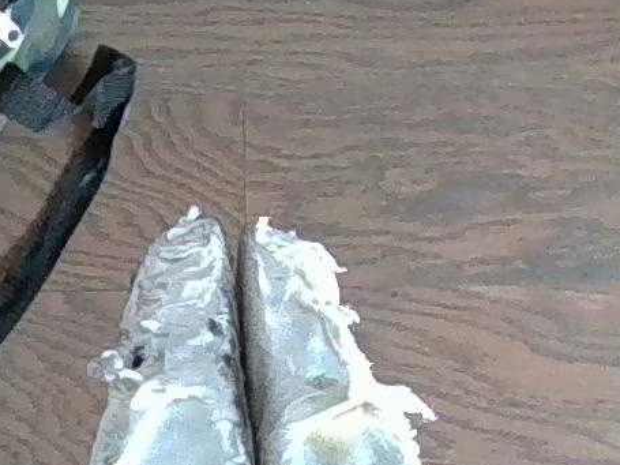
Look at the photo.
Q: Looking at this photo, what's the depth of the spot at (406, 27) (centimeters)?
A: 59.7 cm
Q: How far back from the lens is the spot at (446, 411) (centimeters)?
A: 58.4 cm
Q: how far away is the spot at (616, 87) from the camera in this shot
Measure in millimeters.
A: 611 mm
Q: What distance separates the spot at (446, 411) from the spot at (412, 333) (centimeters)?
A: 5.5 cm
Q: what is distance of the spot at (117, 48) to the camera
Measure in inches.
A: 22.5 in
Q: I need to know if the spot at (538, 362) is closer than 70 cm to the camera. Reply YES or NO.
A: YES
